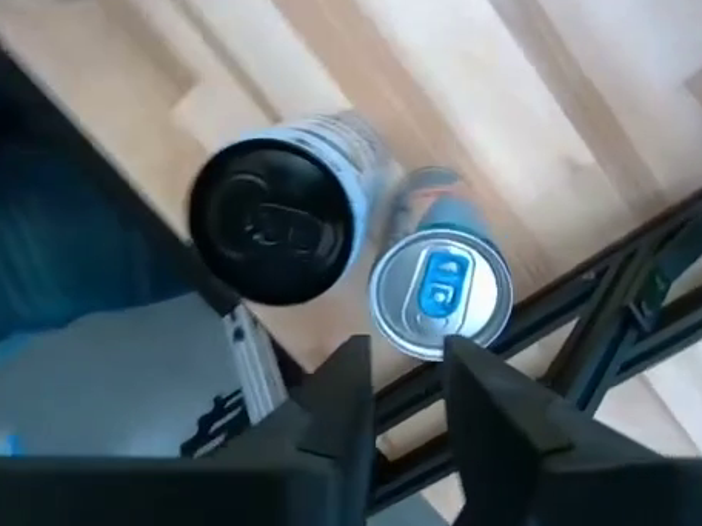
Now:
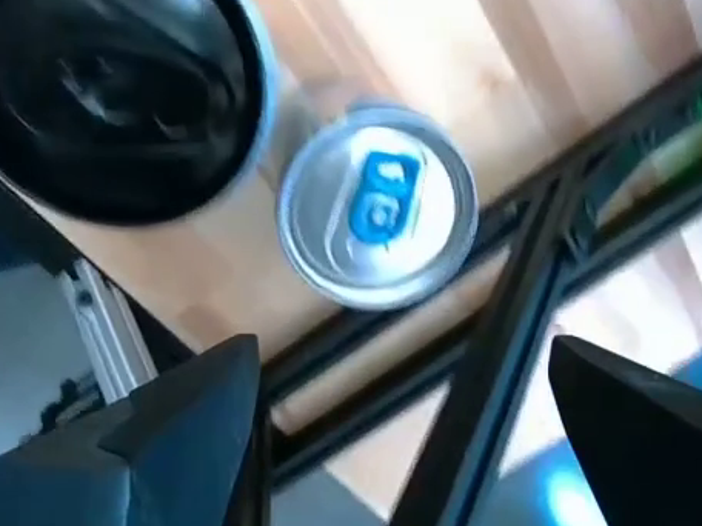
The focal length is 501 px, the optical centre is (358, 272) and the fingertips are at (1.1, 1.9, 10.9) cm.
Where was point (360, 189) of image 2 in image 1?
[425, 279]
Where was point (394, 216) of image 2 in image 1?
[451, 298]
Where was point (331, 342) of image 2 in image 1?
[422, 386]
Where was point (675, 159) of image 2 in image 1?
out of view
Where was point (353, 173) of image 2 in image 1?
[421, 267]
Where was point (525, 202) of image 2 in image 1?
[603, 271]
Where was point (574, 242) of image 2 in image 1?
[641, 313]
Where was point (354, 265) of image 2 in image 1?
[424, 331]
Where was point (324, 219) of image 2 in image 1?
[402, 298]
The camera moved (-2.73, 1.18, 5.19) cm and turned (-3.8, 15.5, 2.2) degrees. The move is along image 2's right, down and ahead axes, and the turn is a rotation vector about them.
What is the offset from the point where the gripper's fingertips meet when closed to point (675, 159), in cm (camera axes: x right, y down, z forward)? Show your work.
Match in image 1: out of view, so can't triangulate
Depth ≈ 26.7 cm
Right of the camera ≈ 17.1 cm
Down from the camera ≈ -6.1 cm
Offset = (right, down, depth) − fingertips = (17.1, -6.1, 26.7) − (1.1, 1.9, 10.9) = (16.0, -8.0, 15.8) cm
Between the fingers? no
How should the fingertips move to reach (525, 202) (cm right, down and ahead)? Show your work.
Match in image 1: (603, 271)
Lens distortion: small
Without the rotation = (603, 271) rotated by (3.8, -15.5, -2.2) degrees = (451, 233)
Parallax in x = 451 − 525 = -74 px
Pixels from centre = 451 − 358 = 93 px
Depth = (focal length × move right − pixels from centre × move ahead) / parallax = (501 × (-2.73) − 93 × 5.19) / (-74) = (-1367.73 − 482.67) / (-74) = -1850.4 / (-74) = 25.0 cm
Right of the camera = (x − centre x) × depth / focal length = (525 − 358) × 25.0 / 501 = 8.3 cm
Down from the camera = (y − centre y) × depth / focal length = (202 − 272) × 25.0 / 501 = -3.5 cm
Offset = (right, down, depth) − fingertips = (8.3, -3.5, 25.0) − (1.1, 1.9, 10.9) = (7.2, -5.4, 14.1) cm
Between the fingers? no
